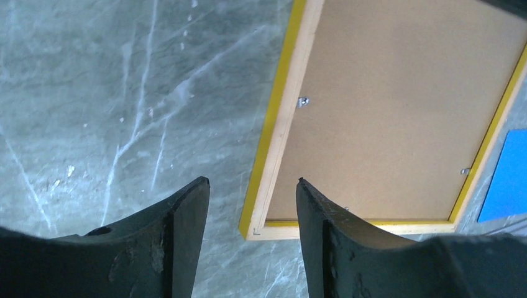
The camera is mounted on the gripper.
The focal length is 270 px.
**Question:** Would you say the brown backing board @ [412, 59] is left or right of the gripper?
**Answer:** right

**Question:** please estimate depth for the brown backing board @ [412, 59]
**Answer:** 27.6 centimetres

